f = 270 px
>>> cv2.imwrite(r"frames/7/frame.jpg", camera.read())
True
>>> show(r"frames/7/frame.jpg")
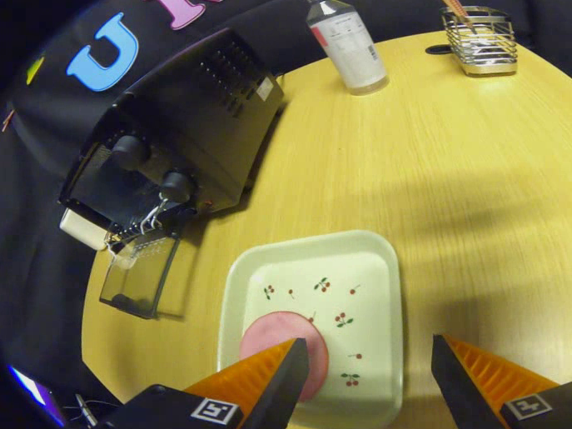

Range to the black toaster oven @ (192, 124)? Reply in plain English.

The camera sees the black toaster oven @ (192, 124) at a depth of 0.245 m.

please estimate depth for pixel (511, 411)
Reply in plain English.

Pixel (511, 411) is at a depth of 0.038 m.

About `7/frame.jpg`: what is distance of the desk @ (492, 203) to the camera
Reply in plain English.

The desk @ (492, 203) appears at a camera distance of 0.151 m.

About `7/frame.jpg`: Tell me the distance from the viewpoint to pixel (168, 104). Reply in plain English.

The scene depth at pixel (168, 104) is 0.220 m.

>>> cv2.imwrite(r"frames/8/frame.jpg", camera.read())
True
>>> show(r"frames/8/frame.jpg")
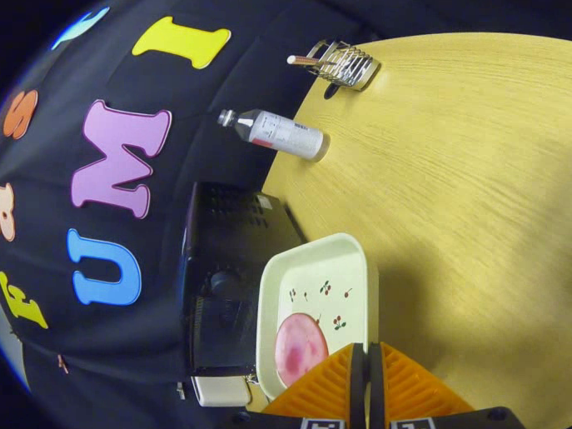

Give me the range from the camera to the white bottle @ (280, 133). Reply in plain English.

The distance between the lens and the white bottle @ (280, 133) is 0.436 m.

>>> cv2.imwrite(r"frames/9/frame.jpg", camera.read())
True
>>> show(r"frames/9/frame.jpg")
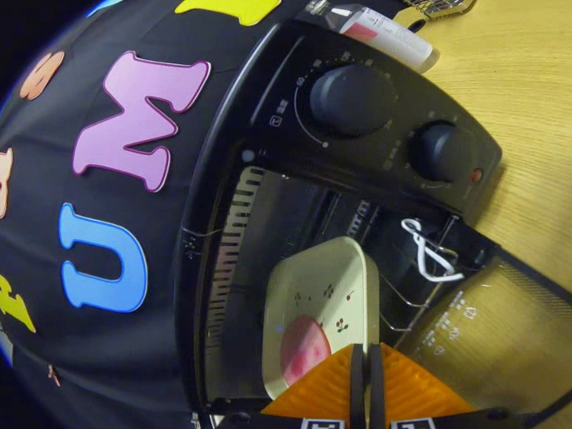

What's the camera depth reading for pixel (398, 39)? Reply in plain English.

The distance from the camera to pixel (398, 39) is 0.261 m.

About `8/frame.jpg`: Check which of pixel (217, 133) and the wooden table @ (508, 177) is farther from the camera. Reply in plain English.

Of pixel (217, 133) and the wooden table @ (508, 177), the one with the larger depth is pixel (217, 133).

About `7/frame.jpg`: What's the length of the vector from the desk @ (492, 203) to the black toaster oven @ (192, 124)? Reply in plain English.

The real-world distance between the desk @ (492, 203) and the black toaster oven @ (192, 124) is approximately 0.271 m.

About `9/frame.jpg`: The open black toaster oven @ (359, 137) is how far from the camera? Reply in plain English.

The camera is separated from the open black toaster oven @ (359, 137) by 0.114 m.

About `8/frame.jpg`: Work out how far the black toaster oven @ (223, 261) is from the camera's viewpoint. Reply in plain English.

The distance from the camera to the black toaster oven @ (223, 261) is 0.314 m.

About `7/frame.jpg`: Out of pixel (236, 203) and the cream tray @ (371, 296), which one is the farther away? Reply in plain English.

Of pixel (236, 203) and the cream tray @ (371, 296), the more distant from the viewpoint is pixel (236, 203).

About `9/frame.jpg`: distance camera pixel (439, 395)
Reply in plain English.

Pixel (439, 395) has a depth from the camera of 0.069 m.

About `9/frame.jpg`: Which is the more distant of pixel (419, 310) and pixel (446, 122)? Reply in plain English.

Of pixel (419, 310) and pixel (446, 122), the more remote from the camera is pixel (419, 310).

